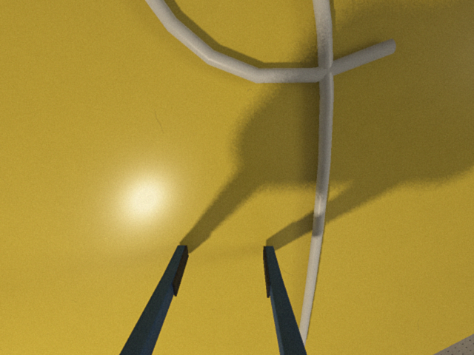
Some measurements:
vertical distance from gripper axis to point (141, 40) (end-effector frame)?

12.0 cm up

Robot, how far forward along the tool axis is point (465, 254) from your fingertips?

about 0.8 cm

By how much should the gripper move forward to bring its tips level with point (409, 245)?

about 0.7 cm

